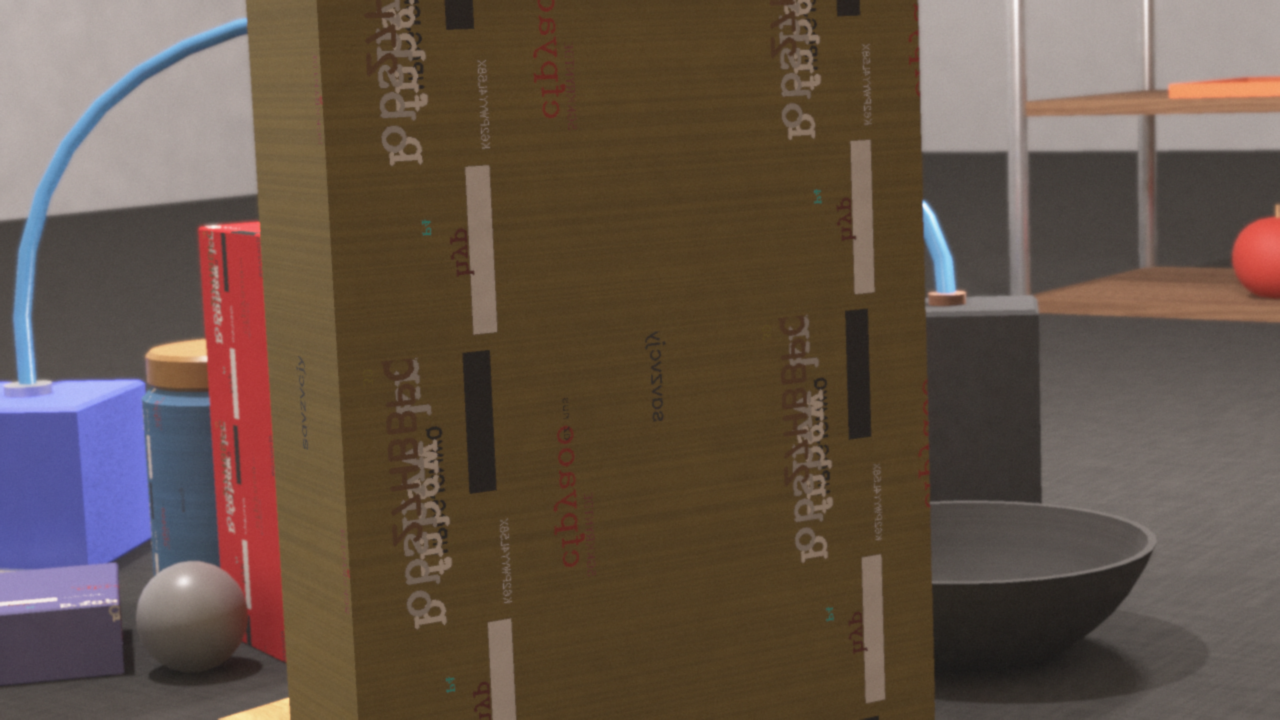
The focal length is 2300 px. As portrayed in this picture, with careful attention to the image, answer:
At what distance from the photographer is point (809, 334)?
0.674m

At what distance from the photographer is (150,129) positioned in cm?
388.9

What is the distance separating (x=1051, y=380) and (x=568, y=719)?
3.139 ft

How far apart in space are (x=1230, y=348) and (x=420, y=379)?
1.163 metres

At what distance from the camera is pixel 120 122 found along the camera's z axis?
150.98 inches

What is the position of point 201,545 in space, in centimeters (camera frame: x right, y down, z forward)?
(-18.2, 7.7, 95.9)

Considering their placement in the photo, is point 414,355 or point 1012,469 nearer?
point 414,355

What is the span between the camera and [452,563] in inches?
24.57

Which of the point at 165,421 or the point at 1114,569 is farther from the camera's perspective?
the point at 165,421

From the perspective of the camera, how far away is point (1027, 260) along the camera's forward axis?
192.4 cm

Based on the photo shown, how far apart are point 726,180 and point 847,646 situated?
0.147 m

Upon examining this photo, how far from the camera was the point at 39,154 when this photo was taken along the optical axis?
3.702 meters

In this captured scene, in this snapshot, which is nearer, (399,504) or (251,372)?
(399,504)

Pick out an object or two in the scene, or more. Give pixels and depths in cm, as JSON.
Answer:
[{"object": "ball", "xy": [192, 616], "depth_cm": 87.5}]

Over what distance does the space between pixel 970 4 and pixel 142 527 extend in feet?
11.795

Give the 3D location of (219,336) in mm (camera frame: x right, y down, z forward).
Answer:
(-169, -9, 924)

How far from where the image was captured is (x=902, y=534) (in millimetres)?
698

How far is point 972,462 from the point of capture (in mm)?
1011
